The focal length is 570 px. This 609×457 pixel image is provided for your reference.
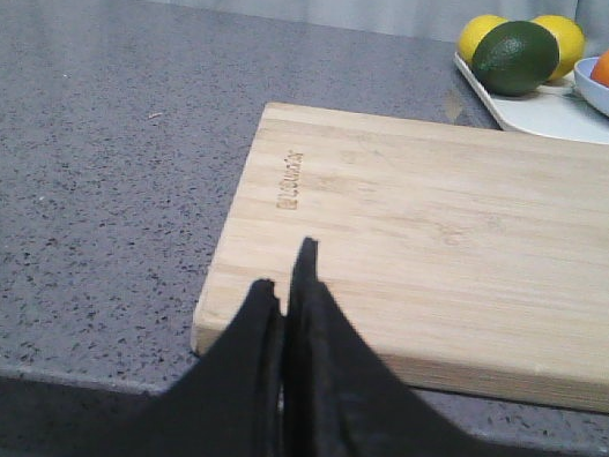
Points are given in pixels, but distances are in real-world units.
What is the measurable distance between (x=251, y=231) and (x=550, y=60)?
38.7 cm

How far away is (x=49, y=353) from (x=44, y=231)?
0.081m

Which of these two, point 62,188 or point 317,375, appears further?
point 62,188

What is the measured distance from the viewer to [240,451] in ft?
0.204

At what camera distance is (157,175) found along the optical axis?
0.320 metres

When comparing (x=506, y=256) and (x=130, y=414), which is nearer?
(x=130, y=414)

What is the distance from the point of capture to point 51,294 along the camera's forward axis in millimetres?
225

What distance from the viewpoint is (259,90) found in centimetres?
47.5

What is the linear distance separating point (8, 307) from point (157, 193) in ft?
0.346

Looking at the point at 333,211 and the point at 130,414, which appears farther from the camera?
the point at 333,211

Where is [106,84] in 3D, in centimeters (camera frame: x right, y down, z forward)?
(-15.7, -11.4, 44.2)

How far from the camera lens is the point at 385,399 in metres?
0.076

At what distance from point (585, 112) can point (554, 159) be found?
0.632 ft

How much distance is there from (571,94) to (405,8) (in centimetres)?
25.7

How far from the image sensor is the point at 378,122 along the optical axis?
1.283 feet

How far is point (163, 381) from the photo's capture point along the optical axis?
194mm

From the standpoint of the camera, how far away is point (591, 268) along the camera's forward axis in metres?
0.259

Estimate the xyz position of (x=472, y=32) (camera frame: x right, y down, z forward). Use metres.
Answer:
(0.173, -0.202, 0.579)

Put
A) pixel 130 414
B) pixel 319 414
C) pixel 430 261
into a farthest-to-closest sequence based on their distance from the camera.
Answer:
1. pixel 430 261
2. pixel 130 414
3. pixel 319 414

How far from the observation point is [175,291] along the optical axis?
23.5 cm

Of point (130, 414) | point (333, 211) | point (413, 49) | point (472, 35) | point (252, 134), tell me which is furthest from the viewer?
point (413, 49)

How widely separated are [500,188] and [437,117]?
6.46 inches

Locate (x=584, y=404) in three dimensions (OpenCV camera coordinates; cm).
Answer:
(9.7, 6.1, 20.5)
